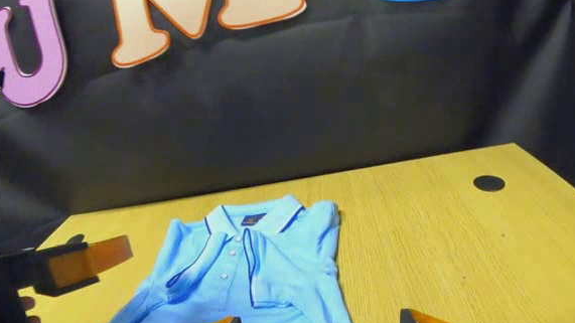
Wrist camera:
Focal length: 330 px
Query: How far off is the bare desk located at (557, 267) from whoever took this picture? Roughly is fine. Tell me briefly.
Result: In camera coordinates, the bare desk located at (557, 267) has a depth of 259 millimeters.
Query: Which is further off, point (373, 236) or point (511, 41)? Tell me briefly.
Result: From the camera's viewpoint, the farther of point (373, 236) and point (511, 41) is point (511, 41).
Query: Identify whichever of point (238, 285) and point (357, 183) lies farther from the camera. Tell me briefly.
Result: As for point (238, 285) and point (357, 183), the farther away is point (357, 183).
